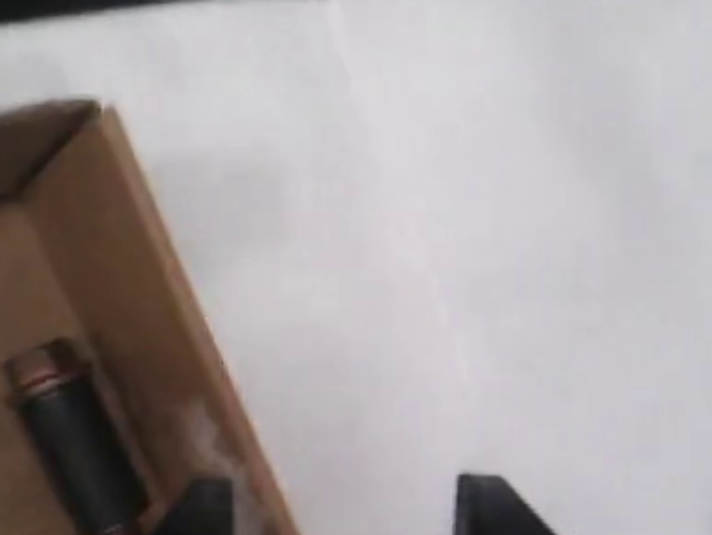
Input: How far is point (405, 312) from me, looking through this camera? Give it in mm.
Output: About 358 mm.
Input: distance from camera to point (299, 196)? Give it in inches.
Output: Depth: 14.3 in.
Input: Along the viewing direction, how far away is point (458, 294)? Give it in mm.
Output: Somewhere near 365 mm.
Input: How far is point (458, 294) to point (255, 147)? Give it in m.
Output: Just about 0.101 m.
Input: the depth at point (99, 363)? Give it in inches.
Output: Around 12.4 in.
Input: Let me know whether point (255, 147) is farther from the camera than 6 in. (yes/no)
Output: yes
